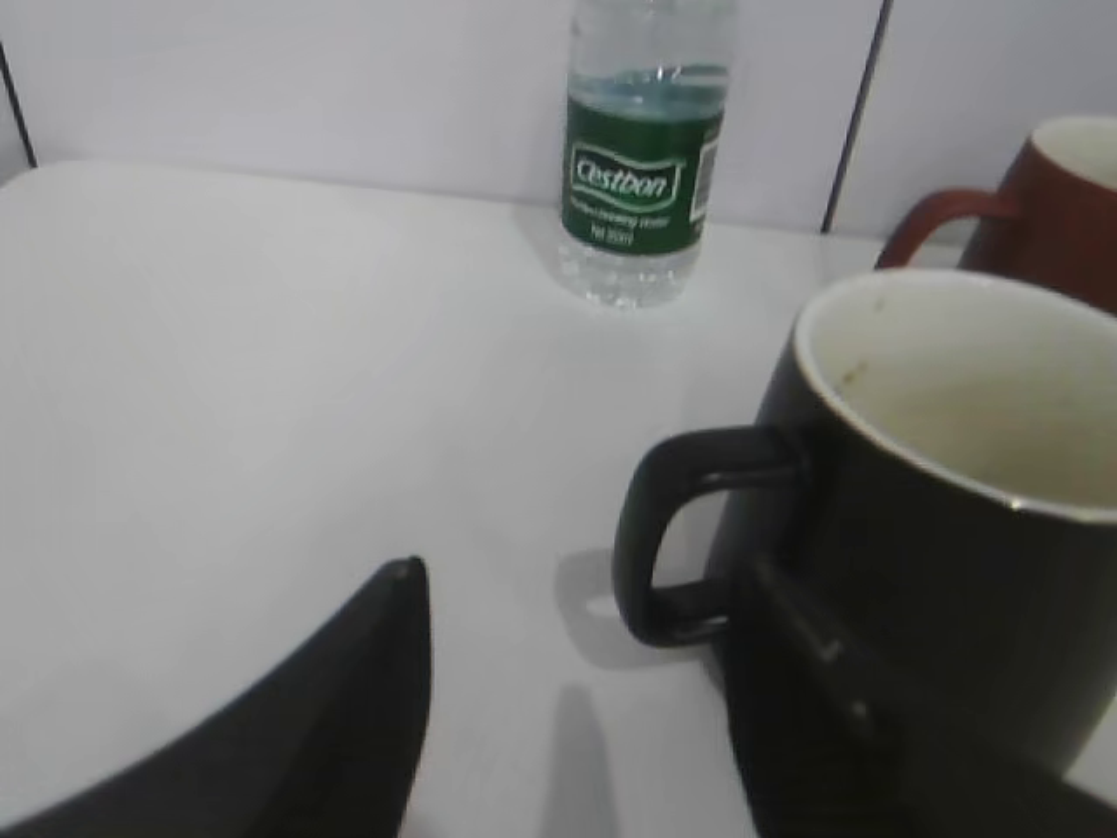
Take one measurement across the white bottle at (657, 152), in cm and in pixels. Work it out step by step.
Physical size ~ 5.5 cm
Opposite edges: (566, 146), (714, 156)
Apparent size = sqrt((714 - 566)**2 + (156 - 146)**2) = 148 px
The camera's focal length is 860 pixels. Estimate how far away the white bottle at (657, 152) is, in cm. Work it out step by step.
Depth = focal length * physical size / apparent size = 860 * 5.5 / 148 = 32.0 cm
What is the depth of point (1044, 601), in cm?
14.8
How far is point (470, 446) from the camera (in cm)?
27.2
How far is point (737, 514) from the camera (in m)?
0.20
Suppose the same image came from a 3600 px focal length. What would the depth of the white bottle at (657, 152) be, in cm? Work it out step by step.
Depth = focal length * physical size / apparent size = 3600 * 5.5 / 148 = 133.8 cm
